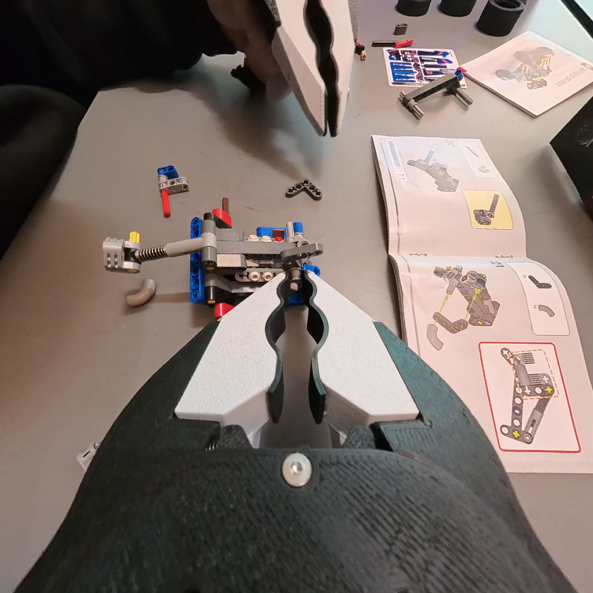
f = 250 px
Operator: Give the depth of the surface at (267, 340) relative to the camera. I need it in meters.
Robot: 0.086 m.
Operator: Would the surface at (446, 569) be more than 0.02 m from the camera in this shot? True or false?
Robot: True.
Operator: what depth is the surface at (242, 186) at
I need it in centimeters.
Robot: 21.3 cm.
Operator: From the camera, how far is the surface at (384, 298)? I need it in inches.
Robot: 6.8 in.
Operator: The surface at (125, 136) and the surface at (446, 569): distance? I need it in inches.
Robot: 13.1 in.
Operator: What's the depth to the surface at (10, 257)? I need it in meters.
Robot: 0.182 m.
